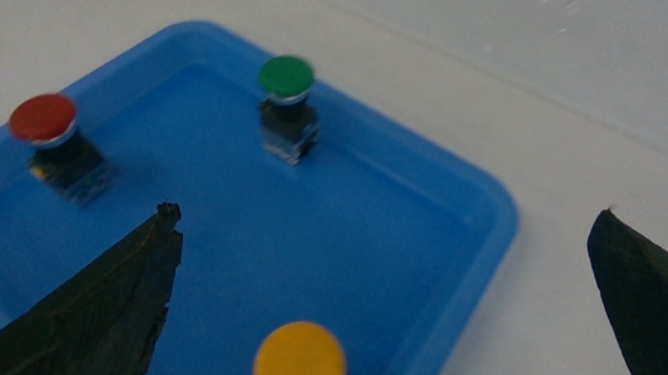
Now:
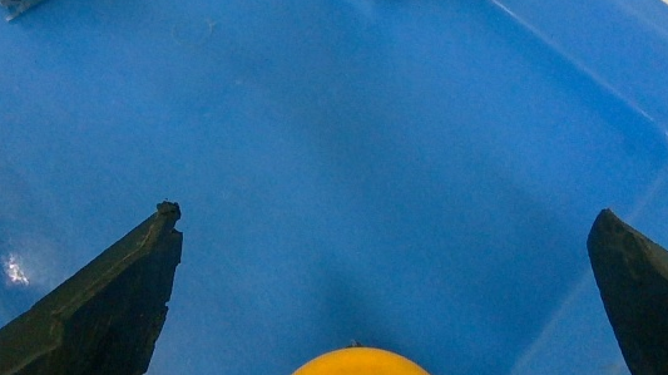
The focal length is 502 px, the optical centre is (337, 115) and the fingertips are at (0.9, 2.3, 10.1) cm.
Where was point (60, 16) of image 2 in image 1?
[110, 202]
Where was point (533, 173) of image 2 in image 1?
[396, 252]
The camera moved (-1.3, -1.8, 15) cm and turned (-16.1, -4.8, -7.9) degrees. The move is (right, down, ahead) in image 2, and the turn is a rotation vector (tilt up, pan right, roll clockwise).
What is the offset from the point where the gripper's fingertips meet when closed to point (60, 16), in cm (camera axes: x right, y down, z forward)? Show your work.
Same point in image 1: (110, 202)
Lens distortion: small
Without the rotation = (110, 202) rotated by (16.1, 4.8, 7.9) degrees = (159, 32)
Disparity in x = 159 − 60 = 99 px
Pixels from centre = 159 − 337 = -178 px
Depth = (focal length × move right − pixels from centre × move ahead) ÷ disparity = (502 × (-1.3) − (-178) × 15) ÷ 99 = (-652.6 − (-2670)) ÷ 99 = 2017.4 ÷ 99 = 20.4 cm
Right of the camera = (x − centre x) × depth ÷ focal length = (60 − 337) × 20.4 ÷ 502 = -11.3 cm
Down from the camera = (y − centre y) × depth ÷ focal length = (16 − 115) × 20.4 ÷ 502 = -4.0 cm
Offset = (right, down, depth) − fingertips = (-11.3, -4.0, 20.4) − (0.9, 2.3, 10.1) = (-12.2, -6.3, 10.3) cm
Between the fingers? no
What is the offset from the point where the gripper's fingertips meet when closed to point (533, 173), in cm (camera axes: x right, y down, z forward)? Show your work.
Same point in image 1: (396, 252)
Lens distortion: small
Without the rotation = (396, 252) rotated by (16.1, 4.8, 7.9) degrees = (427, 118)
Disparity in x = 427 − 533 = -106 px
Pixels from centre = 427 − 337 = 90 px
Depth = (focal length × move right − pixels from centre × move ahead) ÷ disparity = (502 × (-1.3) − 90 × 15) ÷ (-106) = (-652.6 − 1350) ÷ (-106) = -2002.6 ÷ (-106) = 18.9 cm
Right of the camera = (x − centre x) × depth ÷ focal length = (533 − 337) × 18.9 ÷ 502 = 7.4 cm
Down from the camera = (y − centre y) × depth ÷ focal length = (173 − 115) × 18.9 ÷ 502 = 2.2 cm
Offset = (right, down, depth) − fingertips = (7.4, 2.2, 18.9) − (0.9, 2.3, 10.1) = (6.5, -0.1, 8.8) cm
Between the fingers? no
